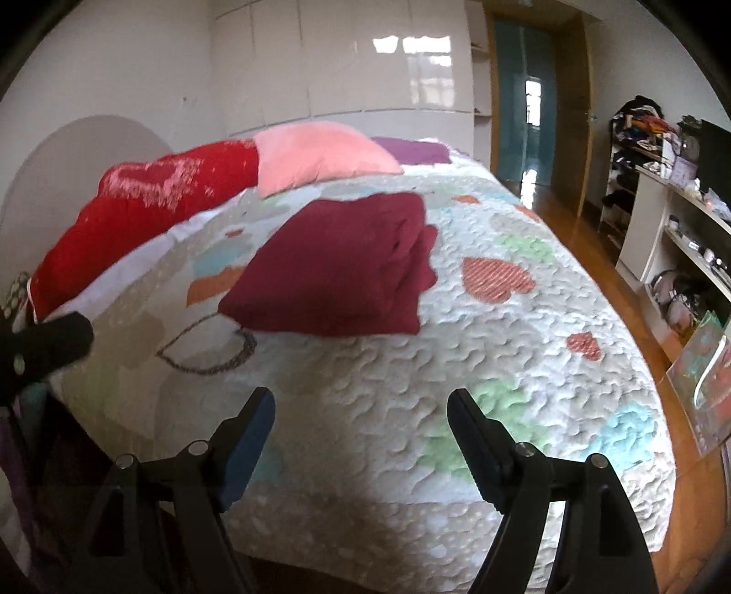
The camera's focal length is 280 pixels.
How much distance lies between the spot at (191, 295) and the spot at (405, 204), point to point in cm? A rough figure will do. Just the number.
31

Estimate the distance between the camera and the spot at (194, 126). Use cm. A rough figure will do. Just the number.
159

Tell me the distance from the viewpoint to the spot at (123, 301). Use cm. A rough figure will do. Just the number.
35

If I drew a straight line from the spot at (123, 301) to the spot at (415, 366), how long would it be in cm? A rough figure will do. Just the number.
48

